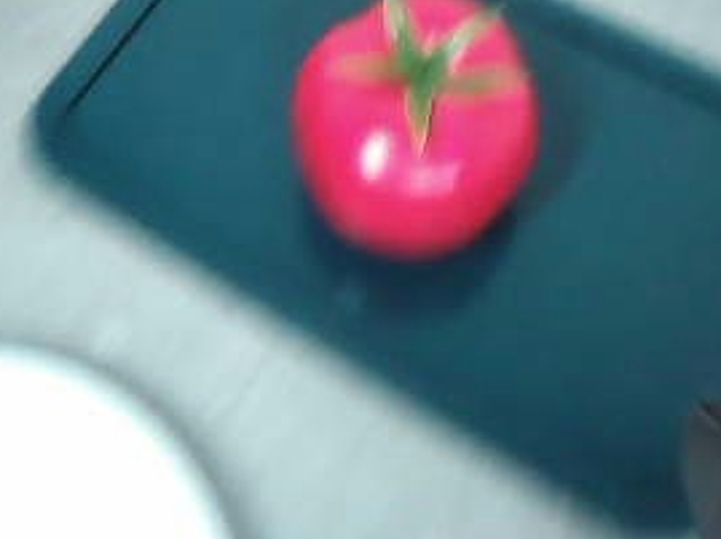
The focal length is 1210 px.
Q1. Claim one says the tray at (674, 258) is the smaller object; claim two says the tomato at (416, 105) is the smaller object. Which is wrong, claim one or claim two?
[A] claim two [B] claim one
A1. [B] claim one

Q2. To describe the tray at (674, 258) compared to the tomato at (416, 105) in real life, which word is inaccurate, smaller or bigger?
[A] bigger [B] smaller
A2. [B] smaller

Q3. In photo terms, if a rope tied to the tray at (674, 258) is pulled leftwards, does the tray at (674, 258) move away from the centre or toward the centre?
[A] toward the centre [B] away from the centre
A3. [A] toward the centre

